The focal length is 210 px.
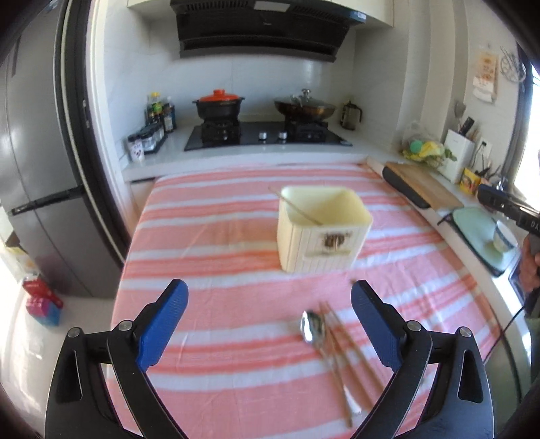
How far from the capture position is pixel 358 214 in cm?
38.4

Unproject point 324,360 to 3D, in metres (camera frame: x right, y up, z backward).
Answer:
(0.090, -0.217, -0.271)

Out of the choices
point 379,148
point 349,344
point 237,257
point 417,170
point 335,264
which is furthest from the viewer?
point 379,148

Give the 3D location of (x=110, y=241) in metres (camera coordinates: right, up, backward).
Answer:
(-0.710, -0.081, -0.737)

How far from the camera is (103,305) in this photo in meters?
0.97

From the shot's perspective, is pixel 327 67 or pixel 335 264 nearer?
pixel 335 264

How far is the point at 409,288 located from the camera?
369 millimetres

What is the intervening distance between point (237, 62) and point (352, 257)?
1164 mm

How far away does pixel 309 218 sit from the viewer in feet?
1.44

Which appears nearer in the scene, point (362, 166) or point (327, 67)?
point (362, 166)

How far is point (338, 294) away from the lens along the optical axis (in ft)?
1.21

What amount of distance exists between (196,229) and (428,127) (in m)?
1.20

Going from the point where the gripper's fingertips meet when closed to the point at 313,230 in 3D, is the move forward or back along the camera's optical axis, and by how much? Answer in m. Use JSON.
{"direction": "forward", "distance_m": 0.198}

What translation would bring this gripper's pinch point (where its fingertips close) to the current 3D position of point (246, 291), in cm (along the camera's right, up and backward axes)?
(-3.9, -9.1, -23.7)

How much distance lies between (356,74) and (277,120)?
0.64m

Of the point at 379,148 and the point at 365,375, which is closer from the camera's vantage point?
the point at 365,375

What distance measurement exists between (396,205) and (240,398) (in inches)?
27.32

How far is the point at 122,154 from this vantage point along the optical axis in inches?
24.72

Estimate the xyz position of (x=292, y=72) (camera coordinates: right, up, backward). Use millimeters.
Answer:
(147, 911, -1009)

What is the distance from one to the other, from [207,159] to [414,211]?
754mm

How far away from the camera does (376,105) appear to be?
933 mm

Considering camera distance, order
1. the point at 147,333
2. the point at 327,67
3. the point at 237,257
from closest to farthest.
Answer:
the point at 147,333, the point at 237,257, the point at 327,67

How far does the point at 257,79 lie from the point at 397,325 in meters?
1.30

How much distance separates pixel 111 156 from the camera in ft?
1.79

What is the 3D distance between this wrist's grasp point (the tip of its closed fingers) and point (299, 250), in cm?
23.5

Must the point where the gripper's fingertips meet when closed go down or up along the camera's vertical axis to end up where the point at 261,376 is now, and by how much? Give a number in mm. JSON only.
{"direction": "down", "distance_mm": 194}

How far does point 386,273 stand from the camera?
405 millimetres
